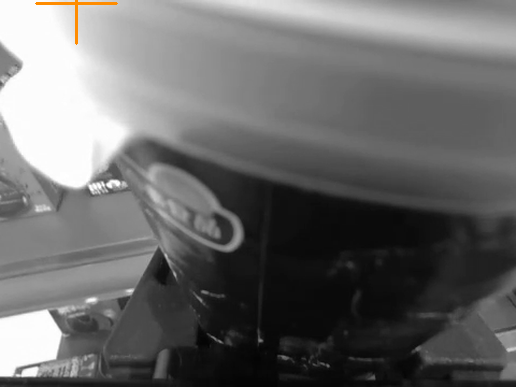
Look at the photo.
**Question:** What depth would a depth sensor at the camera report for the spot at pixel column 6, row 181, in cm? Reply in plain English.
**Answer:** The camera is separated from the spot at pixel column 6, row 181 by 28.4 centimeters.

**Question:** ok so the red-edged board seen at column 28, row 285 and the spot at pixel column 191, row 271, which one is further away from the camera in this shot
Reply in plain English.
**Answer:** From the camera's viewpoint, the farther of the red-edged board seen at column 28, row 285 and the spot at pixel column 191, row 271 is the red-edged board seen at column 28, row 285.

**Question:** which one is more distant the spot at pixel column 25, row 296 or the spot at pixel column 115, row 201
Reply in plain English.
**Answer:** Between the spot at pixel column 25, row 296 and the spot at pixel column 115, row 201, the one lying at greater depth is the spot at pixel column 115, row 201.

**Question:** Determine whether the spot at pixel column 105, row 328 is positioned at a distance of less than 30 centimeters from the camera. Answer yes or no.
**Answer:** no

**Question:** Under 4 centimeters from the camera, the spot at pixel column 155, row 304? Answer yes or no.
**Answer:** no

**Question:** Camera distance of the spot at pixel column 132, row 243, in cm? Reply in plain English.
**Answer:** From the lens, the spot at pixel column 132, row 243 is about 28.8 centimeters away.

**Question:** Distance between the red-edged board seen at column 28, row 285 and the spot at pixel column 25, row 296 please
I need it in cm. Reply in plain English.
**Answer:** The real-world distance between the red-edged board seen at column 28, row 285 and the spot at pixel column 25, row 296 is approximately 1.0 centimeters.

